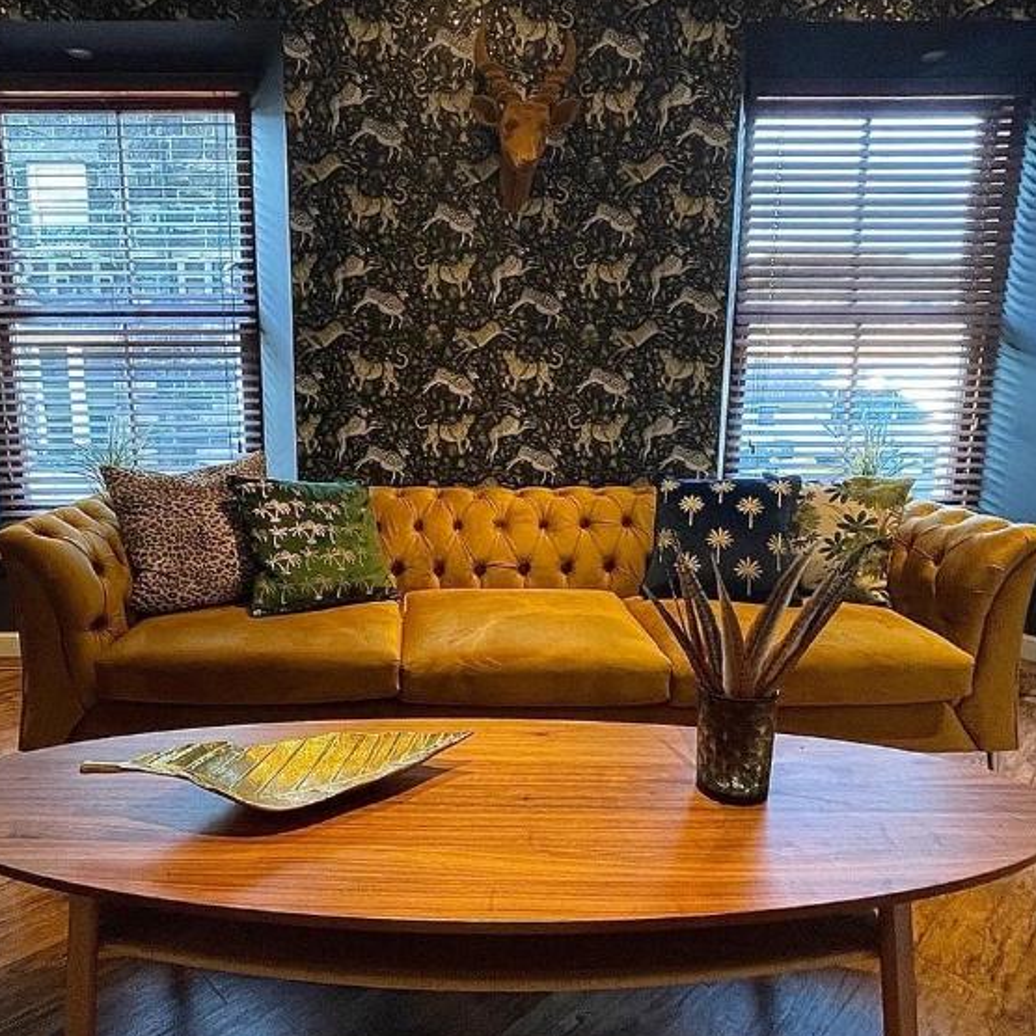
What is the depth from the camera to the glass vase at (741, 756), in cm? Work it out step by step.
Edges: (736, 697), (736, 805)
Actual size parallel to the image plane ≈ 18.4 cm
Size in the image = 805 − 697 = 108 px
Focal length ≈ 810 px
Distance from the camera = focal length × actual size / size in the image = 810 × 18.4 / 108 = 138.0 cm
